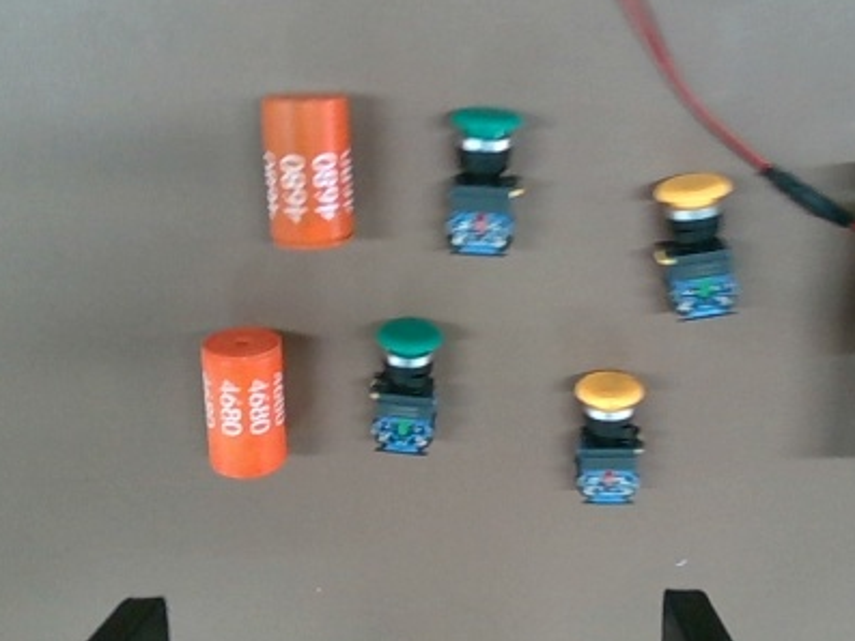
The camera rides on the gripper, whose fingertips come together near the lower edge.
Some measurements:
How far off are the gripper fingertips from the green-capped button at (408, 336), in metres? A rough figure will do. 0.33 metres
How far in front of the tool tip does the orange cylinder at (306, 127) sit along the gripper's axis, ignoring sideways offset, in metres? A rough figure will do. 0.28 metres
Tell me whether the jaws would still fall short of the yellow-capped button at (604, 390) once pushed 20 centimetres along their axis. yes
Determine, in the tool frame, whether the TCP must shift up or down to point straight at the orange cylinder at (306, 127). up
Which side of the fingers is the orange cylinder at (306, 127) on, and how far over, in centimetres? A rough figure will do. left 8 centimetres
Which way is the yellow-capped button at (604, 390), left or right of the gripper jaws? right
